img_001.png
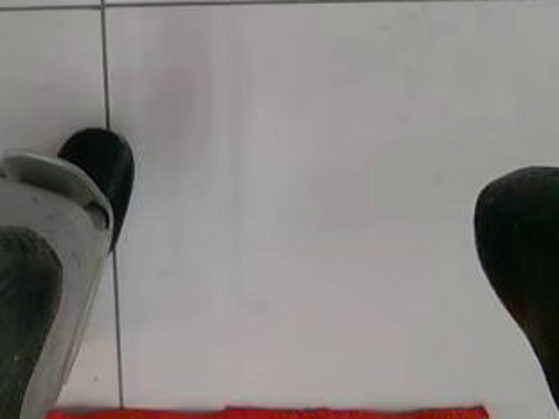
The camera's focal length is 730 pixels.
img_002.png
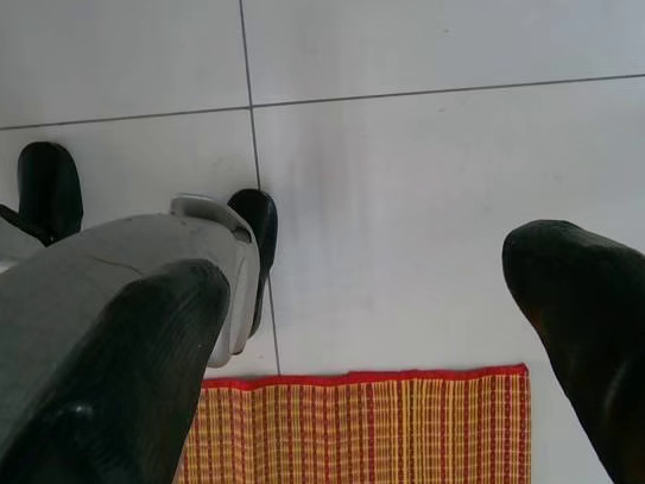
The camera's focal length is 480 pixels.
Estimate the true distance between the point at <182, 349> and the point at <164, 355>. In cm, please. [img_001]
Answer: 1.7 cm
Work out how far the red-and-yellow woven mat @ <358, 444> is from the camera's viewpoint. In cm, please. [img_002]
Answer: 66.9 cm
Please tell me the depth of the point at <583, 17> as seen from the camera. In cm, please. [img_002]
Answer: 57.7 cm
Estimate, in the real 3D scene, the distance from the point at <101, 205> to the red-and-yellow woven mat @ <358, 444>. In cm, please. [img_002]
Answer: 46.6 cm
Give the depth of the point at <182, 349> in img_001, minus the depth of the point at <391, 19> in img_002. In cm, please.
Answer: 8.9 cm
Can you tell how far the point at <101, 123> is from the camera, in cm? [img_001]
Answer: 60.6 cm
